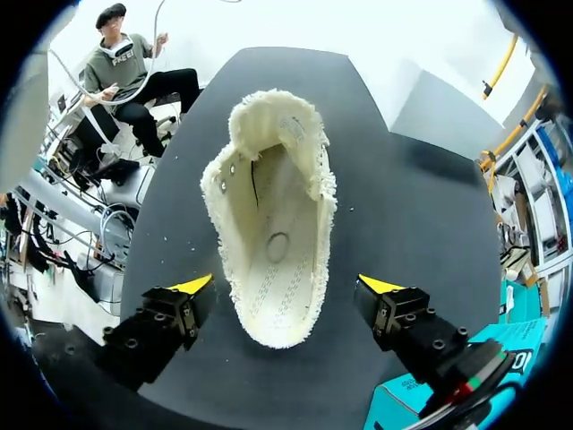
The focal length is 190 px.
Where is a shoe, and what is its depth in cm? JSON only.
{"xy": [269, 184], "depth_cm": 21.3}
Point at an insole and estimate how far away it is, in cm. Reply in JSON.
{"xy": [277, 288], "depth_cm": 16.9}
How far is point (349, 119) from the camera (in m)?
0.279
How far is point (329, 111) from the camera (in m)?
0.284
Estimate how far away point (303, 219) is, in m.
0.198
